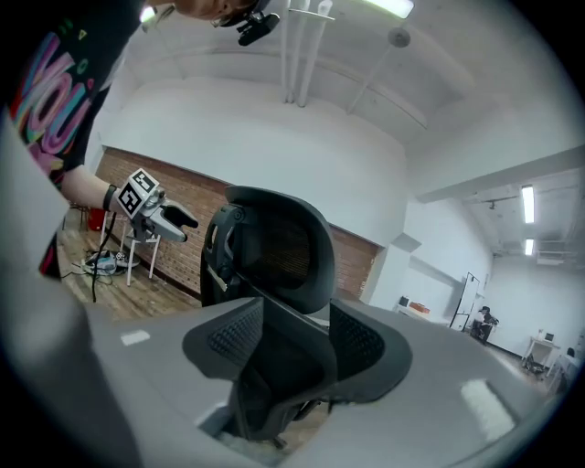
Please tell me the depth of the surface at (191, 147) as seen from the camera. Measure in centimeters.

I'd estimate 131.9 centimeters.

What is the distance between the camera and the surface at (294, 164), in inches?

Roughly 57.0 inches from the viewpoint.

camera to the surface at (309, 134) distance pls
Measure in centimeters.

146.6 centimeters.

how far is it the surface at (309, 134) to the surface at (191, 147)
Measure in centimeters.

I'd say 147.4 centimeters.

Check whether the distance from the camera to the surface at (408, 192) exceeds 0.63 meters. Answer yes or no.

Yes.

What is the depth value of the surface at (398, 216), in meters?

Roughly 1.430 meters.

